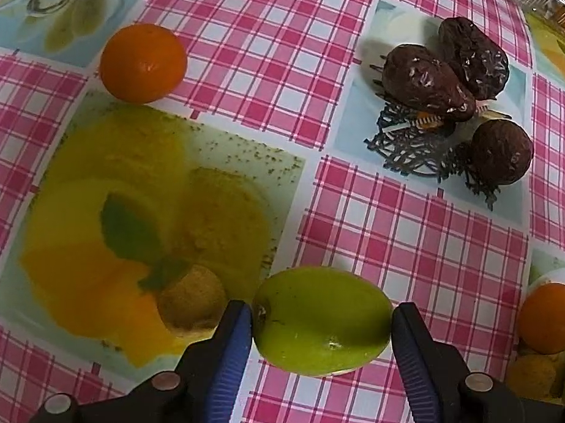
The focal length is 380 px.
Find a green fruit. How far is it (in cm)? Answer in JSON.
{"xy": [322, 320], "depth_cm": 11.0}
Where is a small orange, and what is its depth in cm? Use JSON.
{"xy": [142, 60], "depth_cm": 13.4}
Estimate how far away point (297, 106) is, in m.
0.175
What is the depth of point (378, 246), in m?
0.163
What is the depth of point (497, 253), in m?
0.177
